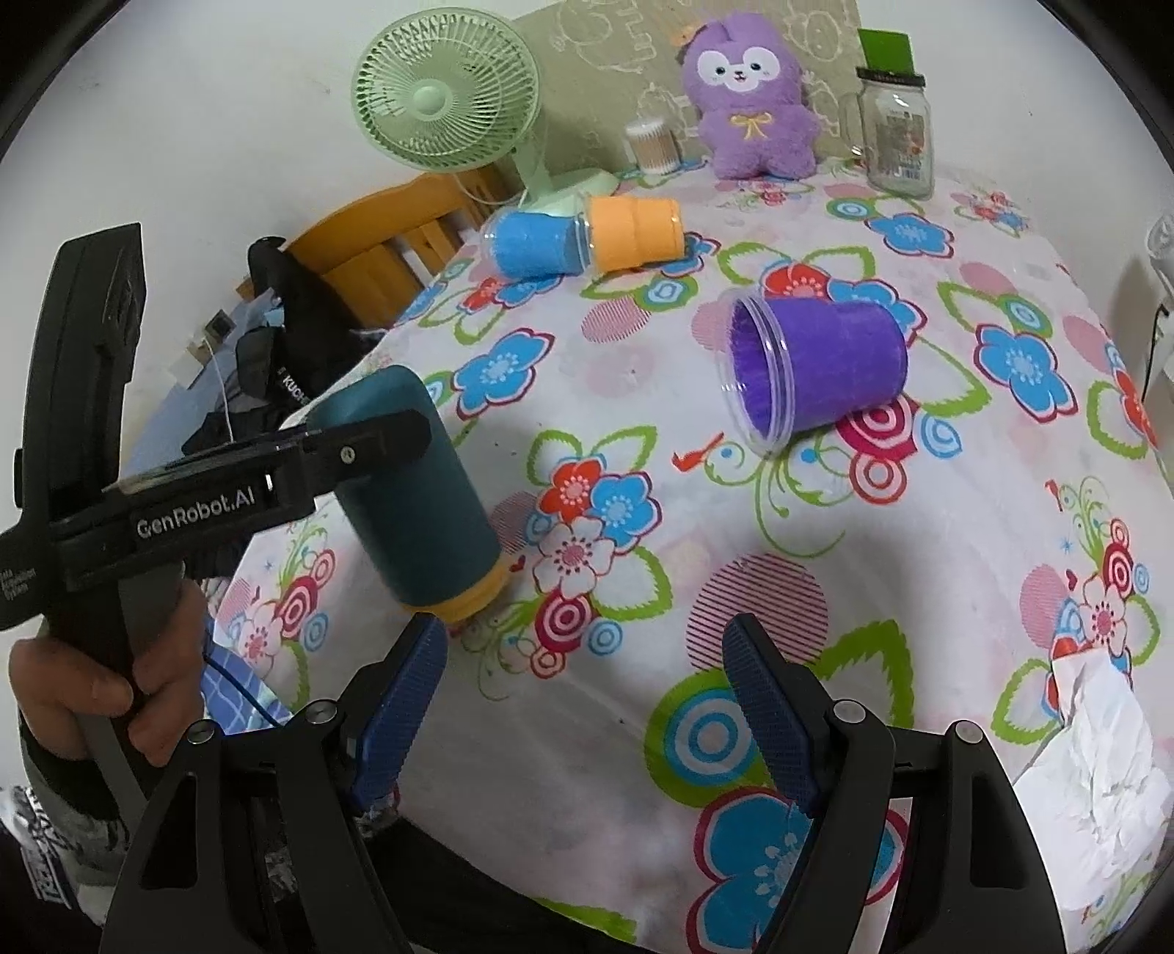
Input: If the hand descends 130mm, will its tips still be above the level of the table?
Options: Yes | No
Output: No
